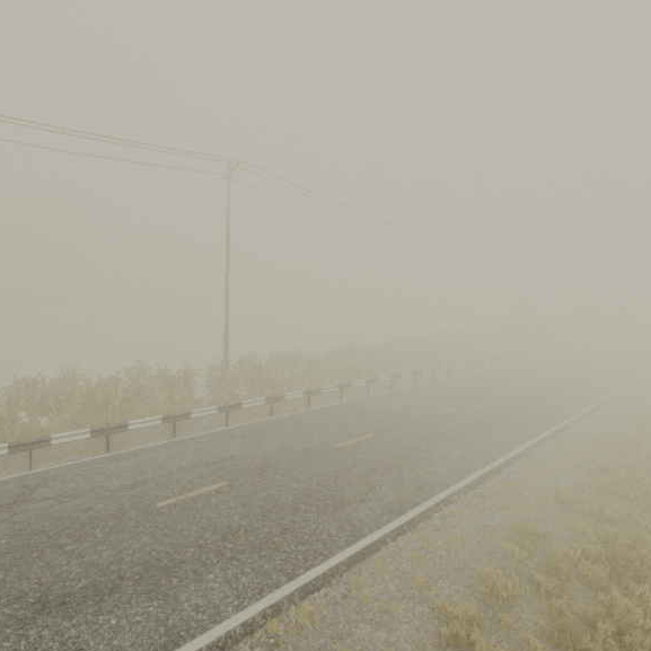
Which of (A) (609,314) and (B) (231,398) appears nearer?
(B) (231,398)

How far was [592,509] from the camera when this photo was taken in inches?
403

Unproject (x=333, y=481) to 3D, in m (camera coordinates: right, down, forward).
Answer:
(0.21, 4.37, 10.27)

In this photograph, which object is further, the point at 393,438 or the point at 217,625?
the point at 393,438

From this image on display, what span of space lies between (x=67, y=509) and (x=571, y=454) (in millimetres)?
15839

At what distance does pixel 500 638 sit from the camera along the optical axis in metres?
6.28

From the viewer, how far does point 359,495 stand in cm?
971

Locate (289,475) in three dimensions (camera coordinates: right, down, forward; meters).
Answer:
(-1.04, 4.27, 10.37)

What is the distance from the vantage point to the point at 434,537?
864 centimetres

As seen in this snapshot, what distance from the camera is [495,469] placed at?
11.9 m

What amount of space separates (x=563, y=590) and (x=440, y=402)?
11.1 m

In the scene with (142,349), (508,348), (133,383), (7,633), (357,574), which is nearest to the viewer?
(7,633)

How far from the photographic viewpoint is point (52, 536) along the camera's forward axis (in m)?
7.41

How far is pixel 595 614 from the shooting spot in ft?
22.0

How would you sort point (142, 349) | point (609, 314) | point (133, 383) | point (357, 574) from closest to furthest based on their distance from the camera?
point (357, 574) < point (133, 383) < point (142, 349) < point (609, 314)

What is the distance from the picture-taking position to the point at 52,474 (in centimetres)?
978

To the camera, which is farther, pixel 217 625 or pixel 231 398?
pixel 231 398

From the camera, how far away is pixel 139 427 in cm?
1174

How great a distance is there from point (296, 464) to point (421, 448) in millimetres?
4580

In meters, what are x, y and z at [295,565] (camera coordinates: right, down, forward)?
(-0.61, 4.75, 7.26)
